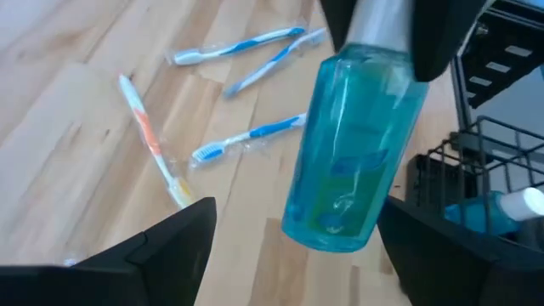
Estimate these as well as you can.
In this image, the depth of the blue bottle at (353, 153) is roughly 8 cm.
Checking the surface at (242, 190) against the surface at (376, 213), the farther from the camera turns out to be the surface at (242, 190).
Looking at the surface at (116, 54) and the surface at (330, 81), what sits nearer the lens is the surface at (330, 81).
From the viewpoint of this photo, the surface at (36, 171) is 25 cm away.
